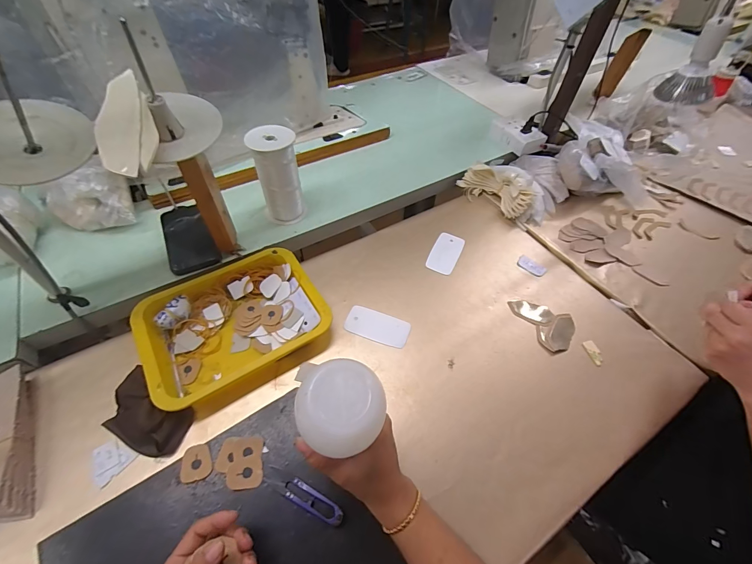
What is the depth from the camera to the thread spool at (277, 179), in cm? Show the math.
Opposite edges: (264, 125), (297, 220)
True span across the view ≈ 18.1 cm
Span in the image = √((297 − 264)² + (220 − 125)²) = 101 px
Focal length ≈ 340 px
Distance from the camera = focal length × true span / span in the image = 340 × 18.1 / 101 = 60.9 cm
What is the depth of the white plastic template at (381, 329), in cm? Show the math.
Opposite edges: (347, 316), (408, 337)
True span across the view ≈ 10.6 cm
Span in the image = √((408 − 347)² + (337 − 316)²) = 65 px
Distance from the camera = focal length × true span / span in the image = 340 × 10.6 / 65 = 55.4 cm
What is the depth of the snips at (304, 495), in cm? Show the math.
Opposite edges: (267, 471), (343, 522)
True span across the view ≈ 10.2 cm
Span in the image = √((343 − 267)² + (522 − 471)²) = 92 px
Distance from the camera = focal length × true span / span in the image = 340 × 10.2 / 92 = 37.7 cm
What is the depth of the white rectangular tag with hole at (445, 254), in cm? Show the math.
Opposite edges: (453, 235), (436, 272)
True span across the view ≈ 8.0 cm
Span in the image = √((453 − 436)² + (272 − 235)²) = 41 px
Distance from the camera = focal length × true span / span in the image = 340 × 8.0 / 41 = 66.3 cm
